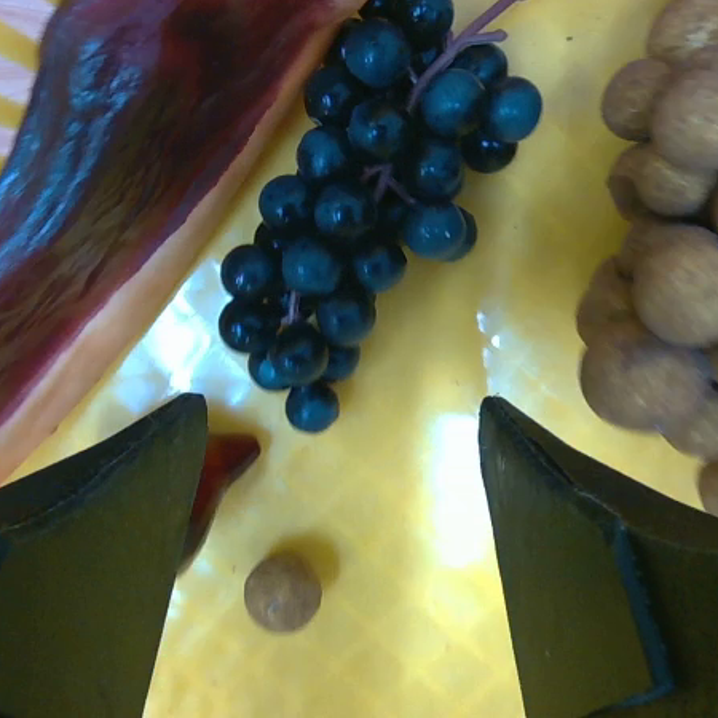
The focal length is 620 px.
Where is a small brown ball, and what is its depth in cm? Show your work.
Location: (710, 115)
Endpoints: (708, 71), (708, 169)
Size in the image = 169 − 71 = 98 px
Real size ≈ 2.1 cm
Depth = focal length × real size / size in the image = 620 × 2.1 / 98 = 13.3 cm
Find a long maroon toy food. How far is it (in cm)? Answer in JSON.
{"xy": [177, 55], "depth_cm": 13.5}
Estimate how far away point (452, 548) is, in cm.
23.0
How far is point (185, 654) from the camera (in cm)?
24.2
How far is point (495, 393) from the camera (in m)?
0.221
